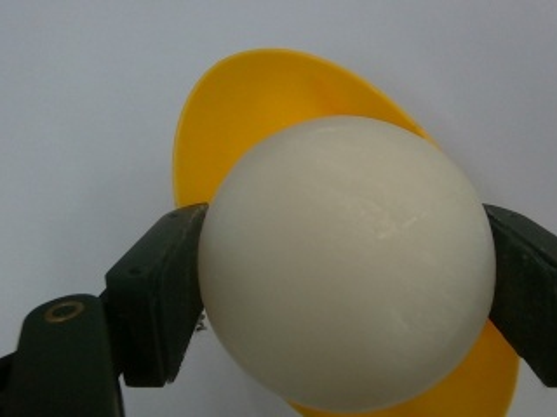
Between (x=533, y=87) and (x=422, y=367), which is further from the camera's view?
(x=533, y=87)

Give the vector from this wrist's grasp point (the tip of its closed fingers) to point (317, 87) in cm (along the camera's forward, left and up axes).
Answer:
(1.2, 0.5, 4.6)

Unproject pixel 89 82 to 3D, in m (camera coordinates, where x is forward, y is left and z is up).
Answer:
(0.203, 0.097, 0.065)

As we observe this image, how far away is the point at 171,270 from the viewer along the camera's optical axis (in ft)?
0.24

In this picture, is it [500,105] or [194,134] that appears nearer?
[194,134]

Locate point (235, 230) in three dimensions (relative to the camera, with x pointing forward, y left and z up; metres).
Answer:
(0.082, 0.009, -0.005)

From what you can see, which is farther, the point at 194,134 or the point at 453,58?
the point at 453,58

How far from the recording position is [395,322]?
72 mm

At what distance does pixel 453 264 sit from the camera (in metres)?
0.07

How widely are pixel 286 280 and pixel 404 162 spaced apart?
0.04 m

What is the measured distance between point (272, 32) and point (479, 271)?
15.9 cm

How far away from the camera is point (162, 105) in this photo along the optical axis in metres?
0.19

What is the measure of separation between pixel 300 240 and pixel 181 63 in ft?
0.50

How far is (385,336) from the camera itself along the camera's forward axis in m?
0.07

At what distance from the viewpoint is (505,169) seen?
0.15m

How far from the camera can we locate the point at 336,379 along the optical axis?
7.4cm

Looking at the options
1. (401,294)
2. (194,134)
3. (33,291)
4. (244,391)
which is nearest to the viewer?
(401,294)

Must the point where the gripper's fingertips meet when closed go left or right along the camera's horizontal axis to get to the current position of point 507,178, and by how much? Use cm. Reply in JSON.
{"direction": "right", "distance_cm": 7.8}

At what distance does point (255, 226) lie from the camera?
0.08 m

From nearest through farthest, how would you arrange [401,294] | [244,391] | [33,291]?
[401,294]
[244,391]
[33,291]

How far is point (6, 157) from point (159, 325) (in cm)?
18.1

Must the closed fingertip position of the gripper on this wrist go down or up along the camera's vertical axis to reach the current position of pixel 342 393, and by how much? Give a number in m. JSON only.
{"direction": "down", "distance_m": 0.031}

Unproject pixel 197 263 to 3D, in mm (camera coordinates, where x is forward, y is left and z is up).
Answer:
(89, 18, -13)

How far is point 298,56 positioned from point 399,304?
8.3 centimetres

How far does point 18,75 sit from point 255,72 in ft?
0.53

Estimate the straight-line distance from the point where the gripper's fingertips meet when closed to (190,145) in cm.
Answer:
5.4

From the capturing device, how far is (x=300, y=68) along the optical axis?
121mm
